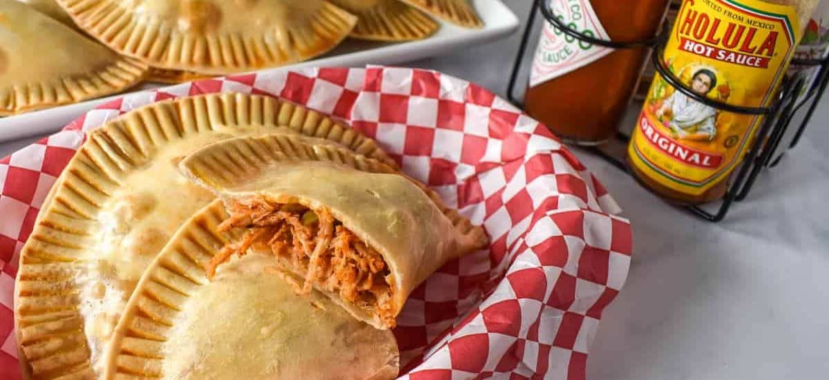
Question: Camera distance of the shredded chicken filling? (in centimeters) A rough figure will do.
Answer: approximately 33 cm

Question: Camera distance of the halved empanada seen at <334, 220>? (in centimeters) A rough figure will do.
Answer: approximately 34 cm

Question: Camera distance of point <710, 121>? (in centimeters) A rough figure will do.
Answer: approximately 38 cm

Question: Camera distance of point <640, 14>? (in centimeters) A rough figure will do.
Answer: approximately 40 cm

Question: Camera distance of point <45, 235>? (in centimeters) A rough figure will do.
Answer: approximately 34 cm

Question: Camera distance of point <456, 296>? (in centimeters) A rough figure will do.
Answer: approximately 38 cm

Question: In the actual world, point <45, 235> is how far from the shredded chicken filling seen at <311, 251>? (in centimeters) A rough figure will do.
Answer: approximately 9 cm

